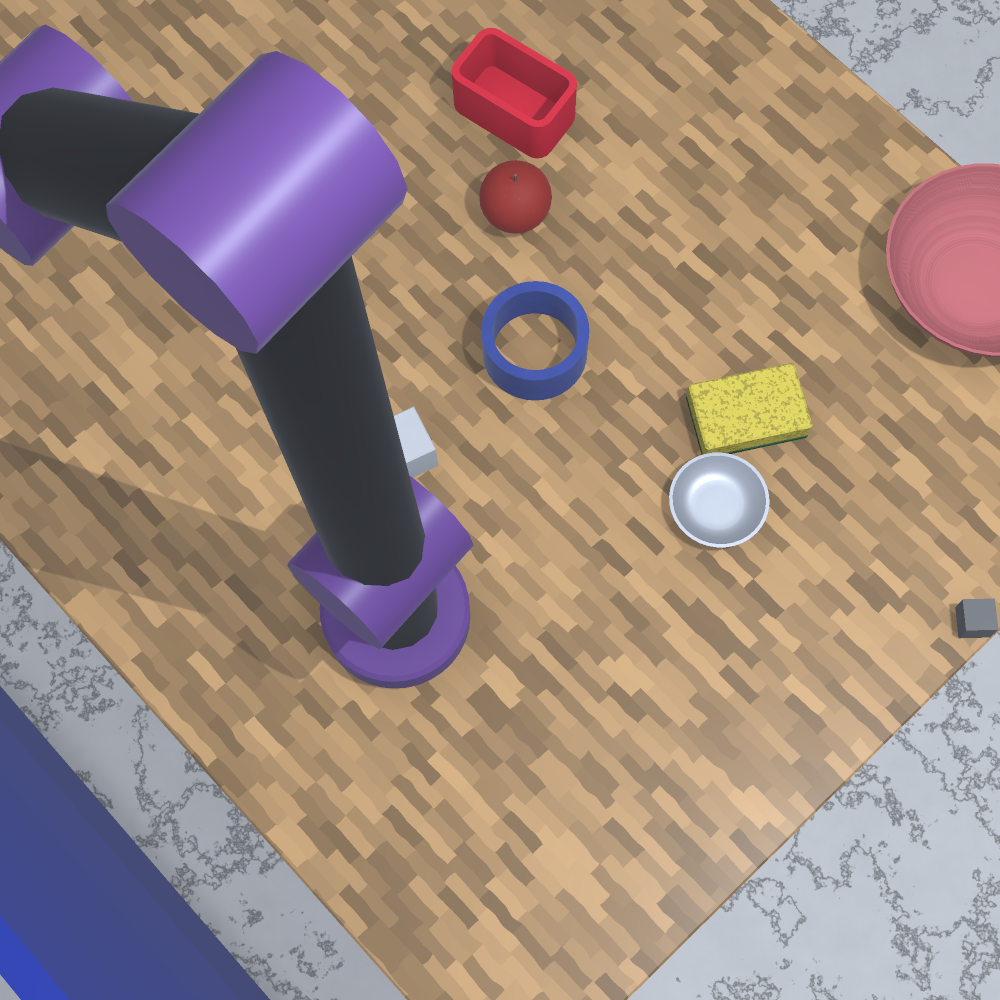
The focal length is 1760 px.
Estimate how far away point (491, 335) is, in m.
1.549
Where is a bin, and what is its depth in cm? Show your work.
Position in the image: (514, 92)
Edges: (458, 58), (569, 126)
Span in pixels = sqrt((569 - 458)**2 + (126 - 58)**2) = 130 px
True span ~ 12.1 cm
Depth = focal length * true span / span in pixels = 1760 * 12.1 / 130 = 163.8 cm
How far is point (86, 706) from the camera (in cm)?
222.6
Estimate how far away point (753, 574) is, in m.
1.527
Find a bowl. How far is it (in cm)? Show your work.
Position in the image: (719, 499)
Edges: (669, 500), (768, 500)
Span in pixels = 768 - 669 = 99 px
True span ~ 8.6 cm
Depth = focal length * true span / span in pixels = 1760 * 8.6 / 99 = 152.9 cm
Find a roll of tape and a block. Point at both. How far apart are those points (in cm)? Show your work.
Roll of tape: at (533, 303), depth ~ 158.7 cm
Block: at (976, 618), depth ~ 148.5 cm
Offset across the image ~ 46.4 cm
Depth offset = 158.7 - 148.5 = 10.2 cm
Distance = sqrt(offset across the image**2 + depth offset**2) = sqrt(46.4**2 + 10.2**2) = 47.5 cm
